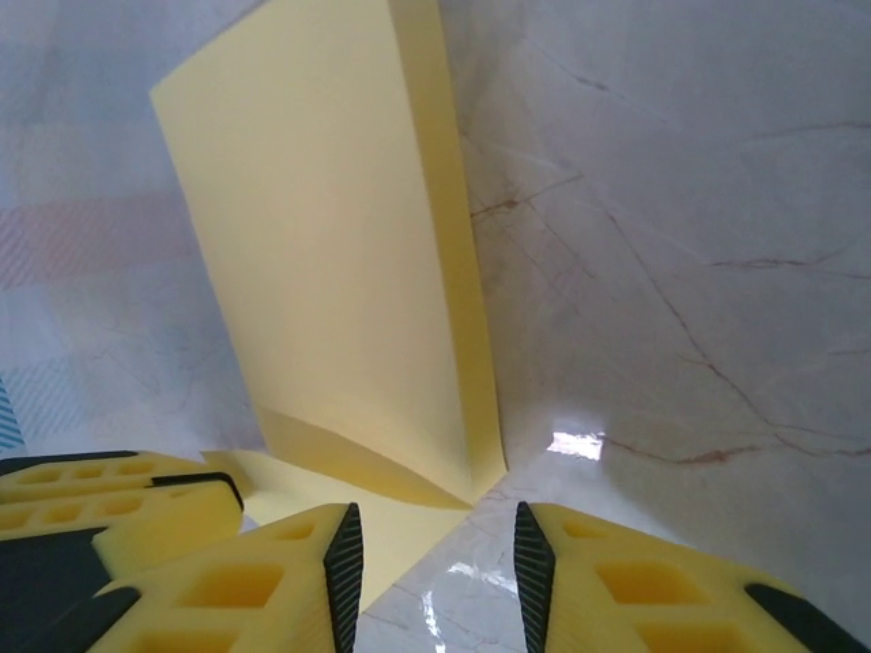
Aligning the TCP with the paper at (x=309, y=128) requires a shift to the left.
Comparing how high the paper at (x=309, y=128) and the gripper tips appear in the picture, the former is higher.
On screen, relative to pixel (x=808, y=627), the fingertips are higher.
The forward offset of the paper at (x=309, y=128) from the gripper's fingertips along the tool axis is 5.5 cm.
